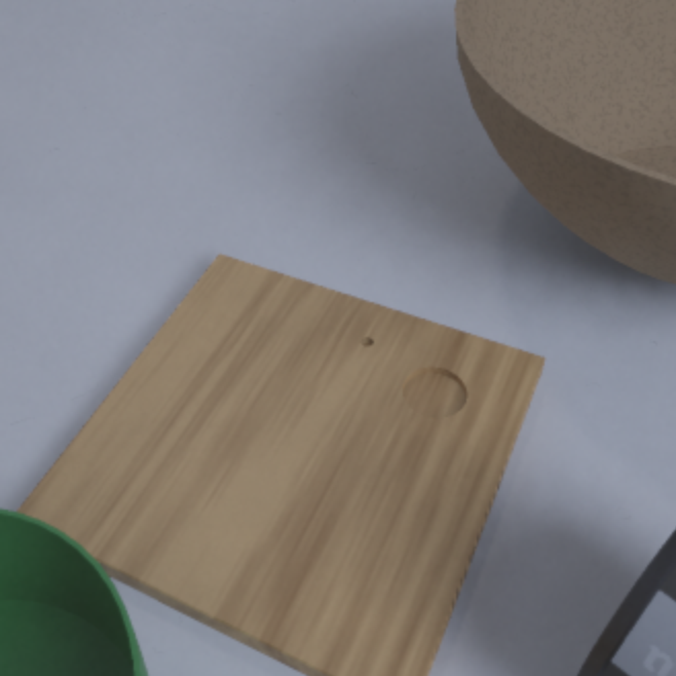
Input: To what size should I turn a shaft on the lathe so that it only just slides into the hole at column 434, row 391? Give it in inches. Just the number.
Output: 0.9
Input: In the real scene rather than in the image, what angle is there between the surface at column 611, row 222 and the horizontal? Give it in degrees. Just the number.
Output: 64
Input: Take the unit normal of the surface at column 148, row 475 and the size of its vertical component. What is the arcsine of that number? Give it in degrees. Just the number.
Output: 90
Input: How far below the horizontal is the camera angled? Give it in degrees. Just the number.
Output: 49
